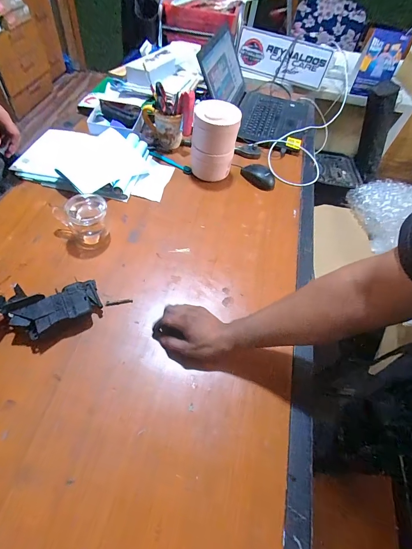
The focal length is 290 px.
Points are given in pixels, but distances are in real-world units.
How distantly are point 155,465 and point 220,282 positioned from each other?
0.339m

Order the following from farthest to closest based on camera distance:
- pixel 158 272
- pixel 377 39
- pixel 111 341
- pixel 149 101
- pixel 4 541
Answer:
pixel 377 39 > pixel 149 101 > pixel 158 272 > pixel 111 341 > pixel 4 541

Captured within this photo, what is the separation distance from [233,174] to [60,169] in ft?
1.569

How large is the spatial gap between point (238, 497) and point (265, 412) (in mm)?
121

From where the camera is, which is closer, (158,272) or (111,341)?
(111,341)

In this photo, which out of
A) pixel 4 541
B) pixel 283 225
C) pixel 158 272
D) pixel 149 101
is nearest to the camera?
pixel 4 541

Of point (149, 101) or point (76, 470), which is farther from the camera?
point (149, 101)

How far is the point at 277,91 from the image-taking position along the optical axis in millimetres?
1202

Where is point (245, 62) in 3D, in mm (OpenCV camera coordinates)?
(178, -965, 1280)

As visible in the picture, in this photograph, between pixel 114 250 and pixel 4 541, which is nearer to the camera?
pixel 4 541

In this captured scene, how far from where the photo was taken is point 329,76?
1.403m

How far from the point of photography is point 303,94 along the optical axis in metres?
1.242

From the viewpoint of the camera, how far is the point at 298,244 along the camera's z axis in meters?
0.718

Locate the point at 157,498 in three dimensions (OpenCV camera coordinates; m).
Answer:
(-0.069, 0.308, 0.416)

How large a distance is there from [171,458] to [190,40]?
4.803 feet

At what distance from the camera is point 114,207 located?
2.344ft

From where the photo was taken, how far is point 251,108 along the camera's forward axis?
105.0cm

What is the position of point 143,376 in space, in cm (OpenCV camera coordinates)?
(-10.8, 17.4, 50.5)

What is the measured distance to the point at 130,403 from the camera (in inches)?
18.90

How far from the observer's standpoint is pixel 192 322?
491 millimetres

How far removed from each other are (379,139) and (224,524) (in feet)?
5.624

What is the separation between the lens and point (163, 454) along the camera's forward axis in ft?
1.462

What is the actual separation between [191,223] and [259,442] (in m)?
0.476
